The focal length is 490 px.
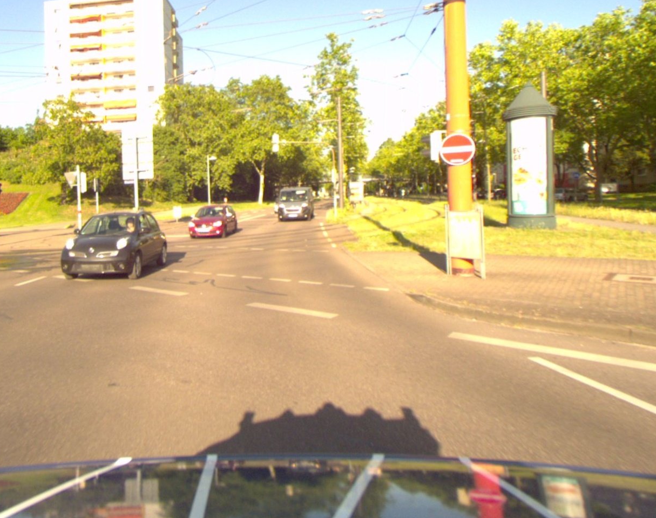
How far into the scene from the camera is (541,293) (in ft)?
30.5

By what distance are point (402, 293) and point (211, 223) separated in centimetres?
1313

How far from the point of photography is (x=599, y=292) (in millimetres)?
9328

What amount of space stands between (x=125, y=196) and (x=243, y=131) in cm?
2447

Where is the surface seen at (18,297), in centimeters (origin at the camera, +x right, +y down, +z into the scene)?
(-584, 78, 828)

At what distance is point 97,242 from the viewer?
9915mm

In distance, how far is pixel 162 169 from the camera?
61.8 metres

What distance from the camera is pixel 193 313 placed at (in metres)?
7.33

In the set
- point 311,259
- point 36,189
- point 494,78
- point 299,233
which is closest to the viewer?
point 311,259

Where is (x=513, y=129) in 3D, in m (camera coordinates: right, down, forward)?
(6.28, -4.74, 19.43)

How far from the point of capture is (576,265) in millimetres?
11963

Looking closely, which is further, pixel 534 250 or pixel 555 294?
pixel 534 250

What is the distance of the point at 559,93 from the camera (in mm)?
42853

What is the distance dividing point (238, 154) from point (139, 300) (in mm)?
65127

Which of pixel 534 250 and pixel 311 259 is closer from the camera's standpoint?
pixel 311 259

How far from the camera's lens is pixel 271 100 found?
2754 inches

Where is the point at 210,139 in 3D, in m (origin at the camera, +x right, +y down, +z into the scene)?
(-16.83, -16.74, 66.01)

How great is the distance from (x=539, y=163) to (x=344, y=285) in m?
12.2

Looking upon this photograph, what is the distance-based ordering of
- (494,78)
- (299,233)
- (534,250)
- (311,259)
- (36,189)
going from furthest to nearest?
(36,189) → (494,78) → (299,233) → (534,250) → (311,259)

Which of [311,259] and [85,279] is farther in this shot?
[311,259]

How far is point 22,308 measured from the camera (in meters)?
7.56

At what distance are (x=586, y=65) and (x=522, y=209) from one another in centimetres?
2516

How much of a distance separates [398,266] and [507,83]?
29.6 metres
